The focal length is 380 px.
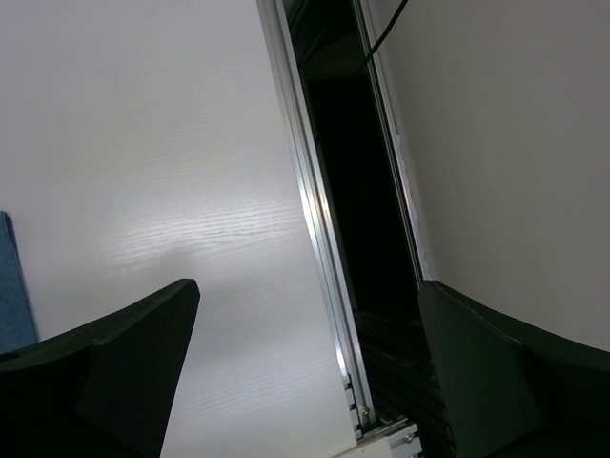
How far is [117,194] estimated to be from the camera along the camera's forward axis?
1.296ft

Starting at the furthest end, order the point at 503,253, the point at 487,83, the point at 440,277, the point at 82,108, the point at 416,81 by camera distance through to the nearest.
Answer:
the point at 440,277, the point at 416,81, the point at 503,253, the point at 487,83, the point at 82,108

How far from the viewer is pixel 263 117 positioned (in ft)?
1.478

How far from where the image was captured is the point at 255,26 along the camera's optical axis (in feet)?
1.478

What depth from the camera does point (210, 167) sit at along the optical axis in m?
0.428

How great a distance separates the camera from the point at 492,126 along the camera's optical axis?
423 millimetres

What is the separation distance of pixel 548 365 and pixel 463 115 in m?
0.446

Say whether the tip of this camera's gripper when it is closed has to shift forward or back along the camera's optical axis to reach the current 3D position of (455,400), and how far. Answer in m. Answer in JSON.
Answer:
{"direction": "back", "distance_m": 0.037}

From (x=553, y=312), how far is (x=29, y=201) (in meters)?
0.558

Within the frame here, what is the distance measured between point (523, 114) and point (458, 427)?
1.233 feet

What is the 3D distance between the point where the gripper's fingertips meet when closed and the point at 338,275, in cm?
33.6

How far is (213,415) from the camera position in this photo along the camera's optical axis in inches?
16.62

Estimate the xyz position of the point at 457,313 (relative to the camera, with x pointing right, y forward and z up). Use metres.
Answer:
(0.042, 0.109, -0.023)

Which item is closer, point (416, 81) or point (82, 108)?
point (82, 108)

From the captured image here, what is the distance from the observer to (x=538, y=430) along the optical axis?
70mm

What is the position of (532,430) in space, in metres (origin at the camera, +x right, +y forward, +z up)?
(0.043, 0.072, -0.038)

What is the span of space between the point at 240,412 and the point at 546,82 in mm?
476

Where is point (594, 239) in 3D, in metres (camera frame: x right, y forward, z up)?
(0.268, 0.352, -0.005)

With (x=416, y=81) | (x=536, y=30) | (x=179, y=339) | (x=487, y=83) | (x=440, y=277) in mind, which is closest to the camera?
(x=179, y=339)

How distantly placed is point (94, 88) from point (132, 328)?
38.7 centimetres

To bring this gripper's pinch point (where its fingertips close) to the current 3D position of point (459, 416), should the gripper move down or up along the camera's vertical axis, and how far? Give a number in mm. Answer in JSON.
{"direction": "down", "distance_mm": 32}

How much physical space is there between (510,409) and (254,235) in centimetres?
38.1

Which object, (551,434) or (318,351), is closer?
(551,434)

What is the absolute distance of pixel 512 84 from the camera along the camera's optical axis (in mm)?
390

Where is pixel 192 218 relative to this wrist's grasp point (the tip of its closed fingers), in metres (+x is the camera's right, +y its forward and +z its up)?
(-0.132, 0.271, 0.039)

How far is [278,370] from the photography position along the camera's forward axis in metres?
0.449

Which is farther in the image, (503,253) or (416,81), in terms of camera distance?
(416,81)
